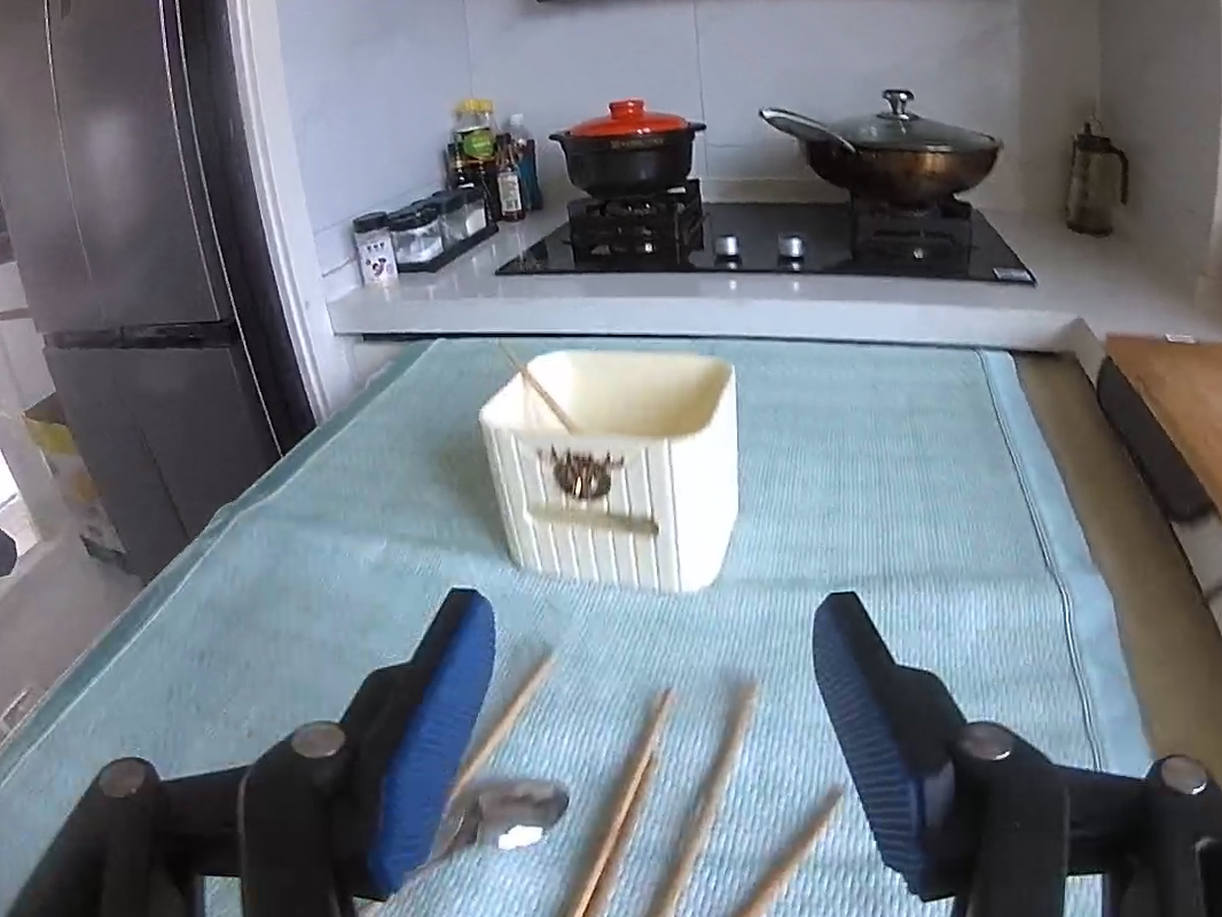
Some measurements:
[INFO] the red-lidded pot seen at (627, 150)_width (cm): 21
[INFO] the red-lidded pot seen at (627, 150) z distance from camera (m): 1.02
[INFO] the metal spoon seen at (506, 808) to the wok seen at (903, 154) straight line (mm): 882
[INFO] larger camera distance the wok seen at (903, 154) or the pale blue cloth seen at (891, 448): wok
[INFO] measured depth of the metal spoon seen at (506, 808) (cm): 34
